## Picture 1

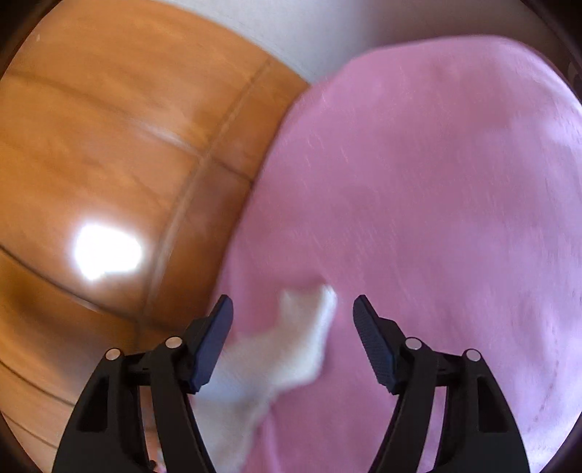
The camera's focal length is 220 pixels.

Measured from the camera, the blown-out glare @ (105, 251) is 0.338m away.
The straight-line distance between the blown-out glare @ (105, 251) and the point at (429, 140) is 0.537m.
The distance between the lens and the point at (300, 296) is 0.229m.
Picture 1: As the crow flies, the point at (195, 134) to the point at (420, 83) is 0.422m.
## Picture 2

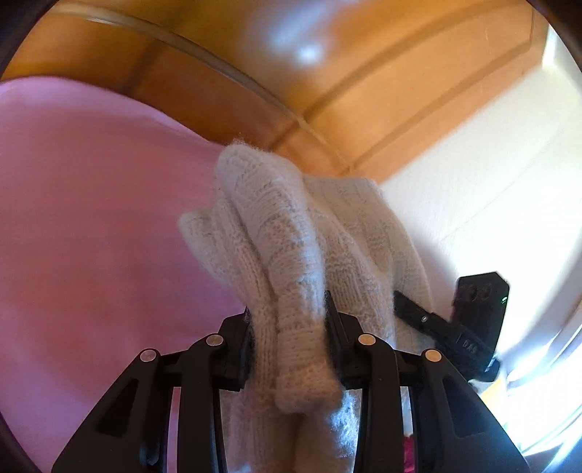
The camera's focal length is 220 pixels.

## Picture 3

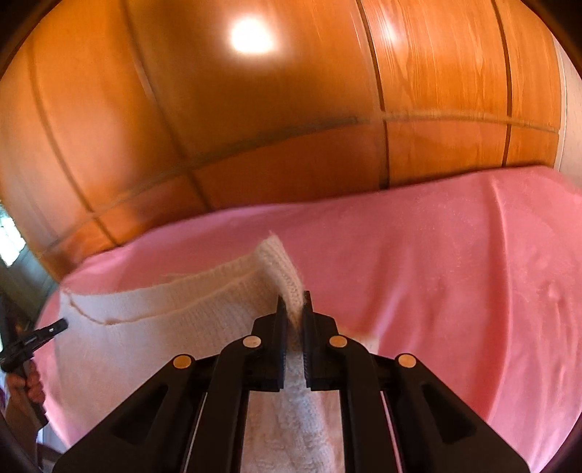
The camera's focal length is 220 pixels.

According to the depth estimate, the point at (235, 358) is 0.065m from the camera.
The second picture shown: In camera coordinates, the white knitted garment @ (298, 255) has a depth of 0.102m.
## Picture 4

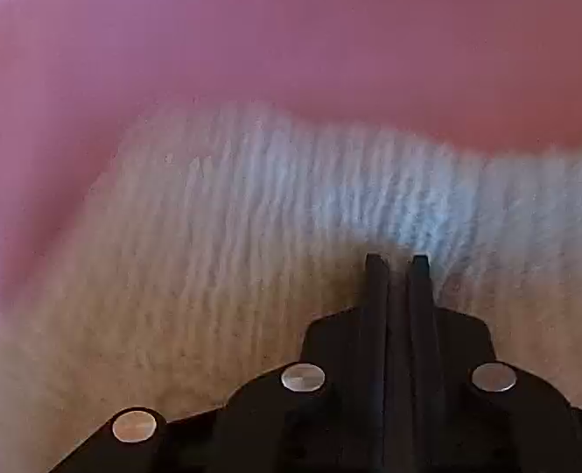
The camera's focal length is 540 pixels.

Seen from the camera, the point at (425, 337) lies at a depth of 0.087m.
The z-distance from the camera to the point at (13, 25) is 0.188m.
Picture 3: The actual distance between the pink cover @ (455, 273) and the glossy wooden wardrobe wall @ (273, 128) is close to 0.347m.
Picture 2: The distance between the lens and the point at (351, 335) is 0.089m.
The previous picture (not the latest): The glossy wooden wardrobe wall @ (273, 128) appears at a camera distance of 0.342m.
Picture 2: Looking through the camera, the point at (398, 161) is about 0.901m away.
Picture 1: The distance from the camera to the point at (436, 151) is 0.154m.
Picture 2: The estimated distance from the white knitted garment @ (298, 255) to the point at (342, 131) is 0.602m.
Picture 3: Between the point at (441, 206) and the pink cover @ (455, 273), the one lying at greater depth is the point at (441, 206).
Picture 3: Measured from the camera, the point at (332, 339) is 0.078m away.
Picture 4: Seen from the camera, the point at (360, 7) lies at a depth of 0.174m.
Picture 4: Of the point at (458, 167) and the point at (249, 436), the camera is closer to the point at (249, 436).
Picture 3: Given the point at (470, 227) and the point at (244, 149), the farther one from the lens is the point at (244, 149).
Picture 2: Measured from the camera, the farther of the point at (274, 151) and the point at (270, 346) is the point at (274, 151).
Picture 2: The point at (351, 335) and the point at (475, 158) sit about 1.165m from each other.
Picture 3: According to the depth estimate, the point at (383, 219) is 0.314m from the camera.
